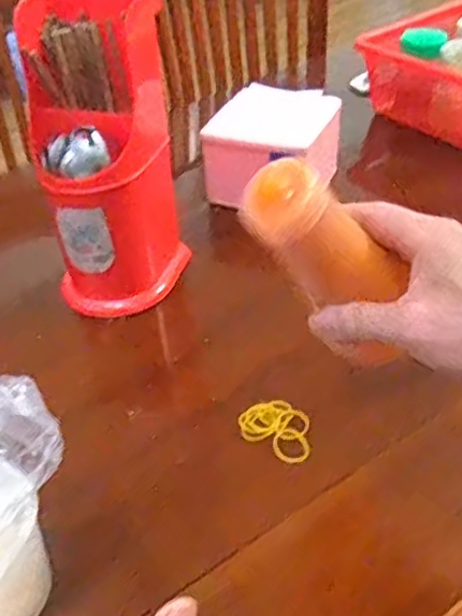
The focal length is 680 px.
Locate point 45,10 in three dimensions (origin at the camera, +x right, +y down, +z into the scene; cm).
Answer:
(-15.8, -25.2, 58.0)

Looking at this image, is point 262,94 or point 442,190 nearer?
point 262,94

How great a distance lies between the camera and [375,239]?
403 millimetres

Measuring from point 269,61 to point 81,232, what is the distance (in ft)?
2.17

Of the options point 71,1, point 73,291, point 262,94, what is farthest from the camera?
point 262,94

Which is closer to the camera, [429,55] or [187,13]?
[429,55]

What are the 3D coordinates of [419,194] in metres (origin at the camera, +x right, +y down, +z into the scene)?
(0.271, -0.163, 1.004)

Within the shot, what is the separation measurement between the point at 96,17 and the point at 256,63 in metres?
0.58

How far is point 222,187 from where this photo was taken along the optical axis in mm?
776

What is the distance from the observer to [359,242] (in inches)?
15.05

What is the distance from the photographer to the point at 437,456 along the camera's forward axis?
2.695ft

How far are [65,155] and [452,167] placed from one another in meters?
0.56

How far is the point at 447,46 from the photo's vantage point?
840 millimetres

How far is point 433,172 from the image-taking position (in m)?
0.96

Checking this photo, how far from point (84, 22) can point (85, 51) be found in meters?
0.02

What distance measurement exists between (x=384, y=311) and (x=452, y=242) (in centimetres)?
5.1

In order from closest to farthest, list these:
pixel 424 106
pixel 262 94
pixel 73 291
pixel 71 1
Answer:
1. pixel 71 1
2. pixel 73 291
3. pixel 262 94
4. pixel 424 106

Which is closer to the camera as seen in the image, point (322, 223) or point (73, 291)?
point (322, 223)

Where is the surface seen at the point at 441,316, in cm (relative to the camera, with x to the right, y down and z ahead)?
(11.0, 0.5, 36.3)

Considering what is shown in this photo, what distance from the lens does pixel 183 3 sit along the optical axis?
100.7 cm

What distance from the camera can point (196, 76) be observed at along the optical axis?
1075 millimetres

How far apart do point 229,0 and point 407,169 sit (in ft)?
1.25

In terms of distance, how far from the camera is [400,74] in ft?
2.88
